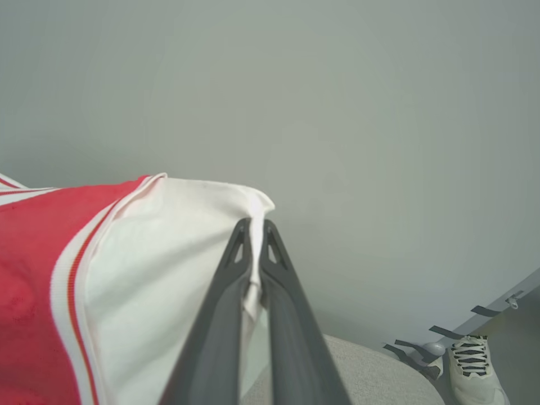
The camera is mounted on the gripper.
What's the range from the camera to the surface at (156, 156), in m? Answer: 0.475 m
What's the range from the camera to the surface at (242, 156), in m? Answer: 0.434 m
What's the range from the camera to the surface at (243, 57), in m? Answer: 0.349 m
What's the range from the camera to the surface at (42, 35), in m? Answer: 0.388 m
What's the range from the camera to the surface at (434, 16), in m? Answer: 0.285 m
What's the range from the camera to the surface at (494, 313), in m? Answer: 0.510 m
